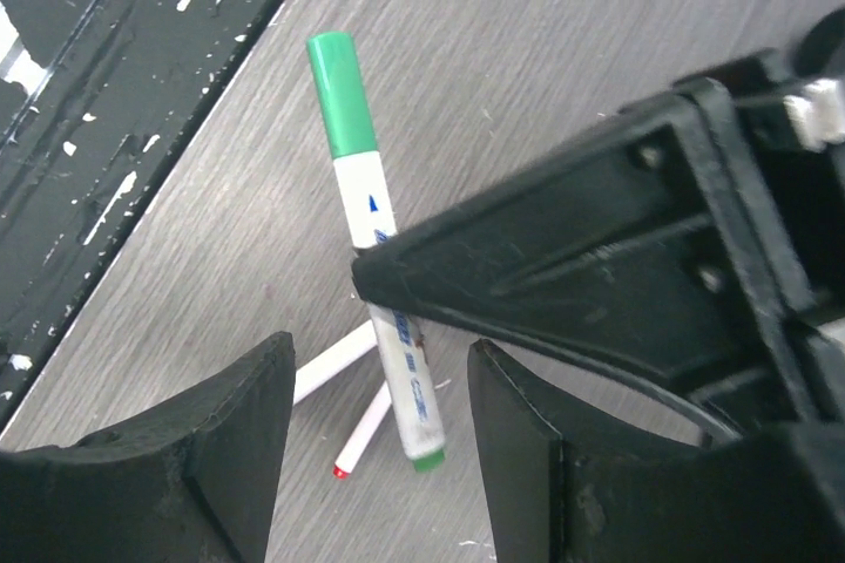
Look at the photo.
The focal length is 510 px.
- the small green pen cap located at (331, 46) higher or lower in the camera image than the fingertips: Higher.
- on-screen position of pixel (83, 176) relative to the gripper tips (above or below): Above.
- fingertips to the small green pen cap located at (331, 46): 8.2 cm.
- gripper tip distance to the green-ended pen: 5.6 cm.
